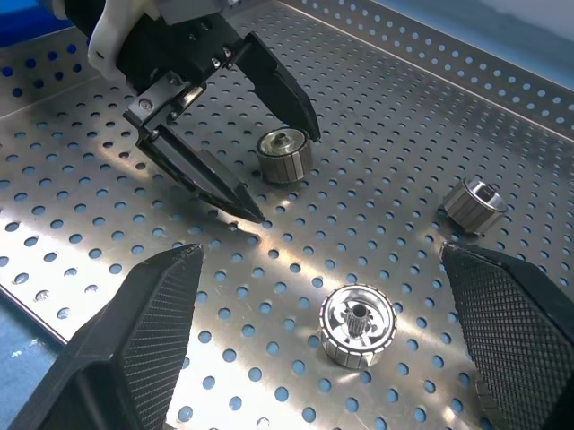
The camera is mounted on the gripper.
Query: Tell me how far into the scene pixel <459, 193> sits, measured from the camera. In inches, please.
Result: 10.1in
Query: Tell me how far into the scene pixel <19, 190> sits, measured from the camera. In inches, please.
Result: 8.6in
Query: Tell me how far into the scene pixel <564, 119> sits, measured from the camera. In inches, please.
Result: 14.8in
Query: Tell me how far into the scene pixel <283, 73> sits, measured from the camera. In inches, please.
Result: 9.0in
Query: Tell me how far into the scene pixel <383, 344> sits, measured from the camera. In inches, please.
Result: 7.2in
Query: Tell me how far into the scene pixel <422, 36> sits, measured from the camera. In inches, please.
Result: 15.8in
